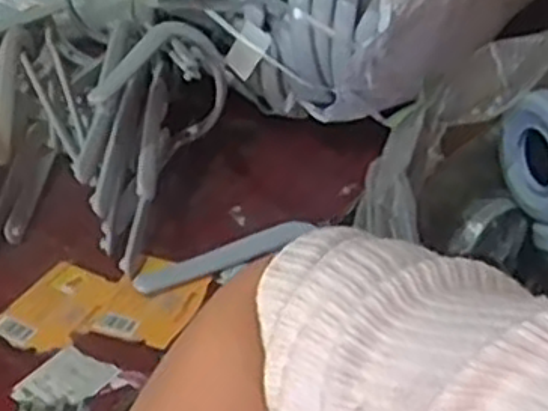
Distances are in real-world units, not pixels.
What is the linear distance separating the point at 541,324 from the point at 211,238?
548mm

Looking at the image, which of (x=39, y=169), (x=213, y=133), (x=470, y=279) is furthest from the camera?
(x=213, y=133)

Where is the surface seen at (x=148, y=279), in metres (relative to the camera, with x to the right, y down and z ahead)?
(-0.109, 0.063, 0.758)

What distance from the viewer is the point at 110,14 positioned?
1.171m

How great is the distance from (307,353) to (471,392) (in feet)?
0.298

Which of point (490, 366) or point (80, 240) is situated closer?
point (490, 366)

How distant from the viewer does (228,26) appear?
0.895 m

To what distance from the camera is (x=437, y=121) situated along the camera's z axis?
35.27 inches

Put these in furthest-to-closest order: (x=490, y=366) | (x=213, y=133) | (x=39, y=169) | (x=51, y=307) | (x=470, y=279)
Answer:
(x=213, y=133) → (x=39, y=169) → (x=51, y=307) → (x=470, y=279) → (x=490, y=366)

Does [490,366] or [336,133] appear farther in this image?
[336,133]

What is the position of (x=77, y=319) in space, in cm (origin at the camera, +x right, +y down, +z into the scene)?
(-16.0, 9.3, 71.4)

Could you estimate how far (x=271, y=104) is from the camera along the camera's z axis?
936mm

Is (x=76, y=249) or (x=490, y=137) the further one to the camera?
(x=490, y=137)

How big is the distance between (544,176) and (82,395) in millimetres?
521

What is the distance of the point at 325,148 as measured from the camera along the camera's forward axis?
904 mm

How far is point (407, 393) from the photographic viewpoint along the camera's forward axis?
299mm

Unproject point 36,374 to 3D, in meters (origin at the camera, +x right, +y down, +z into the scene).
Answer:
(-0.179, 0.127, 0.662)

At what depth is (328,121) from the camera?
905 millimetres

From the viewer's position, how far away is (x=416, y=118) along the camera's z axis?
865 millimetres

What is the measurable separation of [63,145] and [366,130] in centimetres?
29.8

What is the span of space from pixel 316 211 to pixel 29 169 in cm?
28.3

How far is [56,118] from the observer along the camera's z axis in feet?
2.774

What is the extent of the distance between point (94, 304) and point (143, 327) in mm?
53
